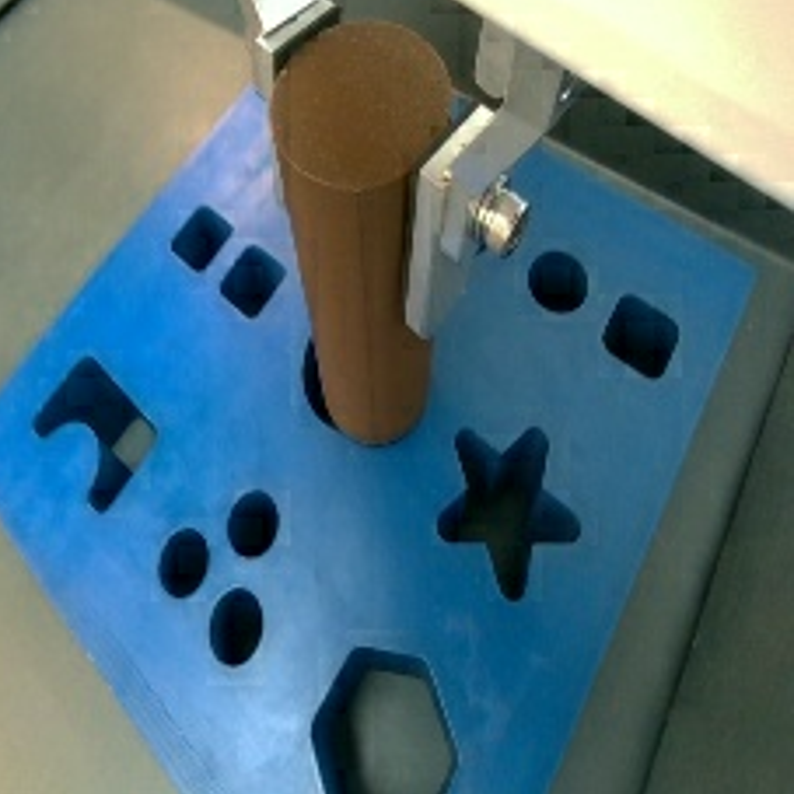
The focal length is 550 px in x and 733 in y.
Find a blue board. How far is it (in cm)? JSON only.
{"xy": [585, 365], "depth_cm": 20.1}
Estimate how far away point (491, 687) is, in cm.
16.6
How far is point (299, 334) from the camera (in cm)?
22.3
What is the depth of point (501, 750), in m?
0.16
